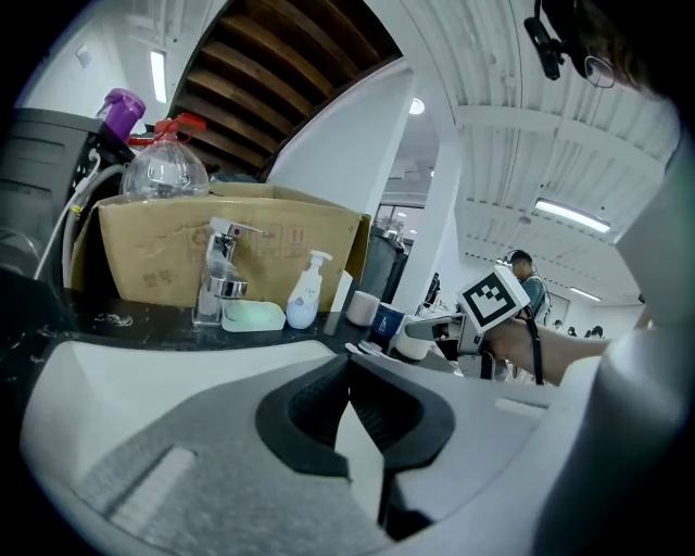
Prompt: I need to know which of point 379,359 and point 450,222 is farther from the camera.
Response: point 450,222

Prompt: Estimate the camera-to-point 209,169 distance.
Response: 901 mm

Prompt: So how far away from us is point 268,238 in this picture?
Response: 292 mm

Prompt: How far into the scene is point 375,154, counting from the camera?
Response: 829 mm

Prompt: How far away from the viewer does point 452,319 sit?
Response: 213 mm

